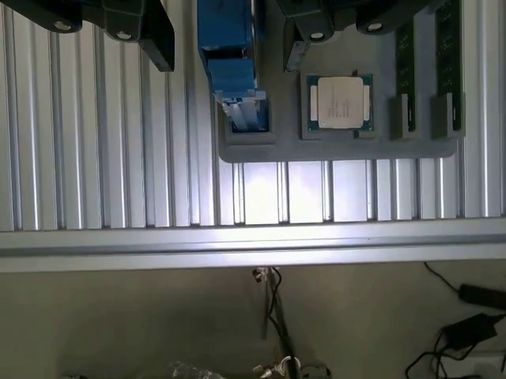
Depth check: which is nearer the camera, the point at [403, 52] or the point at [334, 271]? point at [403, 52]
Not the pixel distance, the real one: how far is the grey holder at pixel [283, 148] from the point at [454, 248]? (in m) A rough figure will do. 0.18
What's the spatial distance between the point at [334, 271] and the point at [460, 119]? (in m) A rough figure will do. 0.97
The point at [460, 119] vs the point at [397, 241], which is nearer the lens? point at [460, 119]
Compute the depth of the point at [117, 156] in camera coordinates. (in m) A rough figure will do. 0.28
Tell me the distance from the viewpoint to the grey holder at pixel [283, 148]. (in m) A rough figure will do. 0.27
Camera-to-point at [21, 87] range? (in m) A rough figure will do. 0.27
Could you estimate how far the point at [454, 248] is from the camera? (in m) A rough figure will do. 0.27
